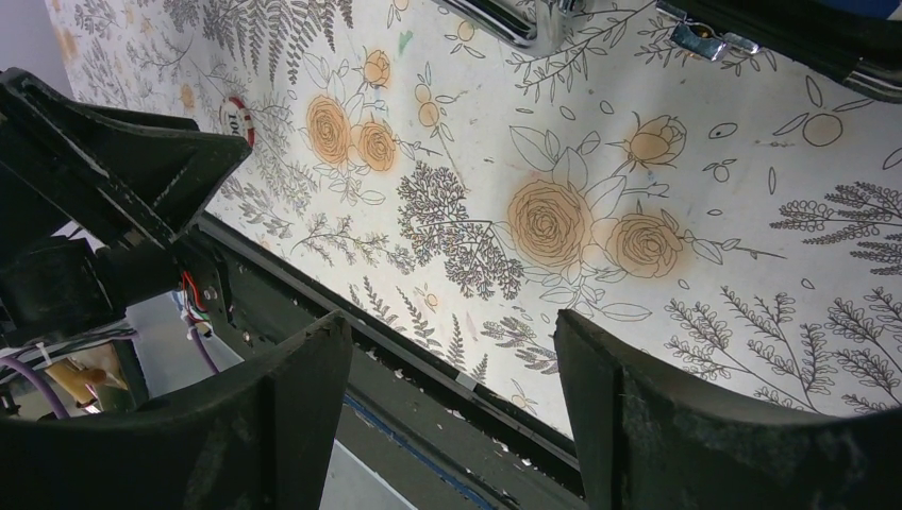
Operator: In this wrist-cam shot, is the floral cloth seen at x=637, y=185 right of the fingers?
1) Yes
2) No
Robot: 1
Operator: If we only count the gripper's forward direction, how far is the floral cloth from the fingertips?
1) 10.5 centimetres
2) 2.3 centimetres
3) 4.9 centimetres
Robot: 3
